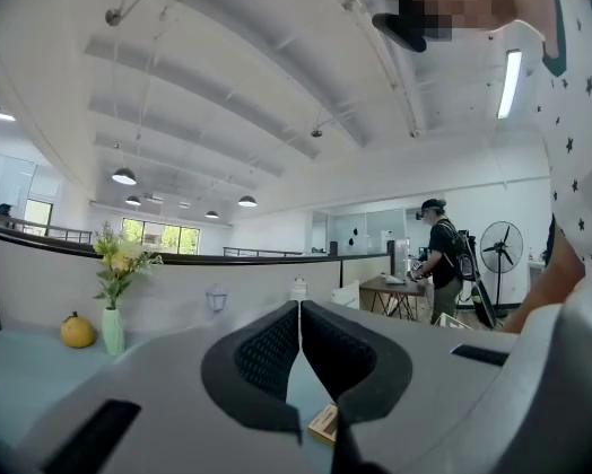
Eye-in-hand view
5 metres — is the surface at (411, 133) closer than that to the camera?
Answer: Yes.
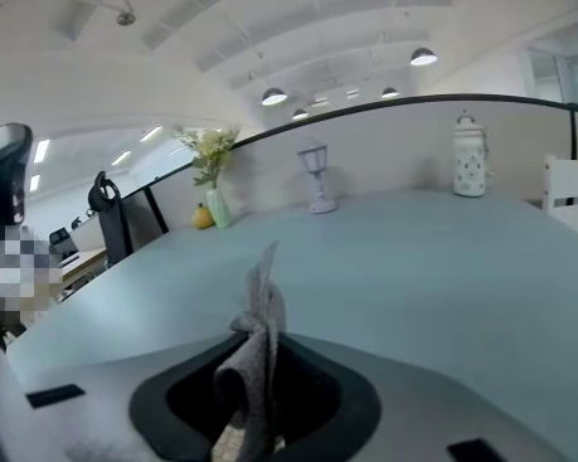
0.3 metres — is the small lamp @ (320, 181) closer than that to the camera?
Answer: No.
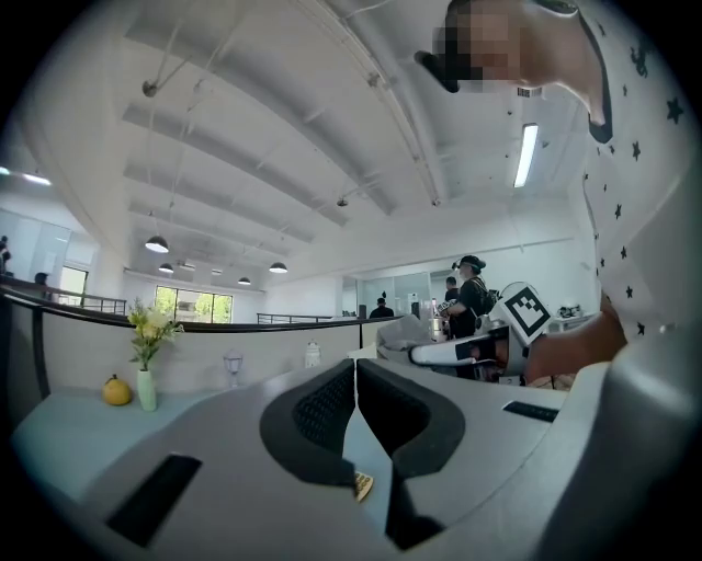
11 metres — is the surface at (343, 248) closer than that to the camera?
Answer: Yes.
